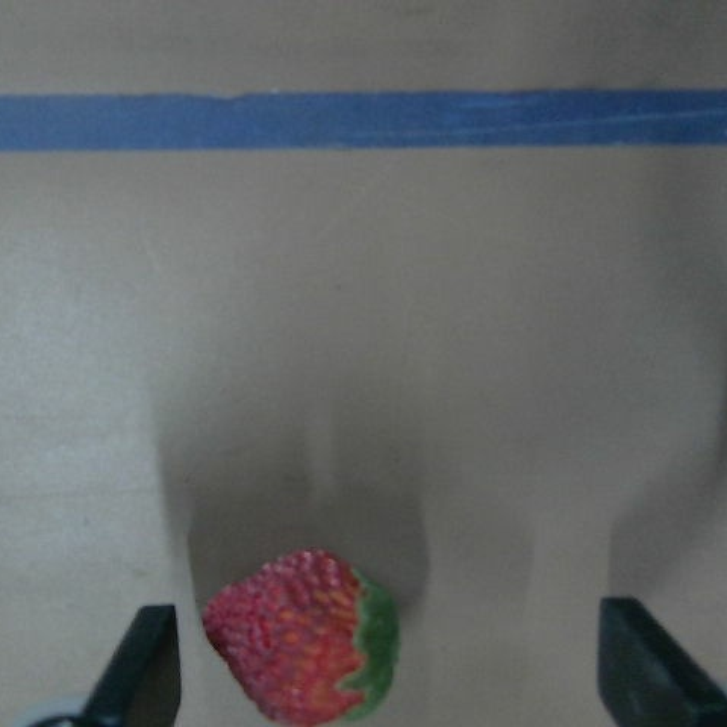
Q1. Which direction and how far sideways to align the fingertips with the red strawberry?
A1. 1.7 cm left

